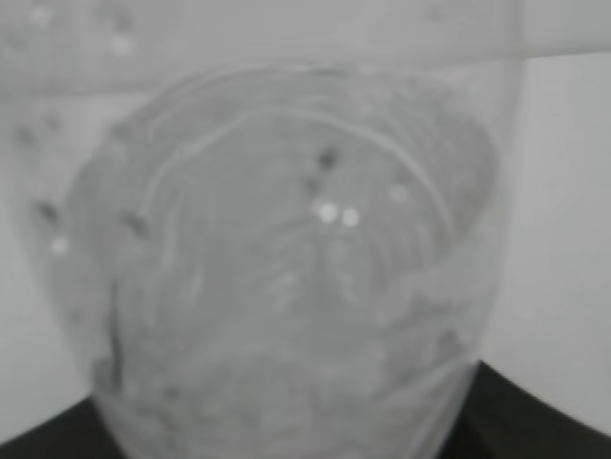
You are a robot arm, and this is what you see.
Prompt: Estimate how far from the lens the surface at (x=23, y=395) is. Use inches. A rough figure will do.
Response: Depth: 9 inches.

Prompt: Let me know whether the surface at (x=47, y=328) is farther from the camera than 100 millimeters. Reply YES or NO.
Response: YES

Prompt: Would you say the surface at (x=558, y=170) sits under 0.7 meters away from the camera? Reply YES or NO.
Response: YES

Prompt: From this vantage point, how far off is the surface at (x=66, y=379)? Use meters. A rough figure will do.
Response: About 0.23 meters from the camera.

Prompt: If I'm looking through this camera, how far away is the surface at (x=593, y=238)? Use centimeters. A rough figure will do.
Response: Somewhere near 26 centimeters.

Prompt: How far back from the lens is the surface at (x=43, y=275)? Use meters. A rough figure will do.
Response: It's roughly 0.28 meters from the lens.

